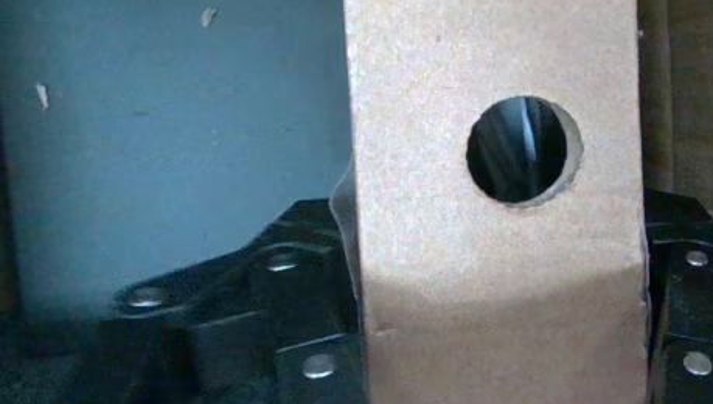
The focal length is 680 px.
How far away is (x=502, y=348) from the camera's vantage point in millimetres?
118

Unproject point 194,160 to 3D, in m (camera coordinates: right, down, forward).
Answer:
(-0.065, -0.017, 0.292)

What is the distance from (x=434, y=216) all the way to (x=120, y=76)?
8.16 inches

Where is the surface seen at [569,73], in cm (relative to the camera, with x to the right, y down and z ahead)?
(3.6, -2.2, 11.1)

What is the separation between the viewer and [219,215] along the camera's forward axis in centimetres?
29.6

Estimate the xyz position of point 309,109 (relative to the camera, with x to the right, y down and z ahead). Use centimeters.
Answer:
(-1.8, -3.9, 28.6)

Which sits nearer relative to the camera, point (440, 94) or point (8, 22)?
point (440, 94)

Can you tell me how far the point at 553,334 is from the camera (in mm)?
117

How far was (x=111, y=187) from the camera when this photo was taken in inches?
11.61

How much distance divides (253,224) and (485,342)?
191mm

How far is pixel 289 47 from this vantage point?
281 millimetres

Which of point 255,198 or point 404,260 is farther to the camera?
point 255,198

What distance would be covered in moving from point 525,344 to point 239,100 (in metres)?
0.197

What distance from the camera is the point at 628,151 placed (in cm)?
11.2

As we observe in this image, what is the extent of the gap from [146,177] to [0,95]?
6.4 centimetres

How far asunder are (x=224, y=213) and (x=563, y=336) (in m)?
0.201

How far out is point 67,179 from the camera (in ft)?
0.968

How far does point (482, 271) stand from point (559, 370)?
0.023m

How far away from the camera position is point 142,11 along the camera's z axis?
280 mm

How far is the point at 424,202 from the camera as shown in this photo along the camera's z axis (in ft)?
0.381

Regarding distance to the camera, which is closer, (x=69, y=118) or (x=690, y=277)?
(x=690, y=277)
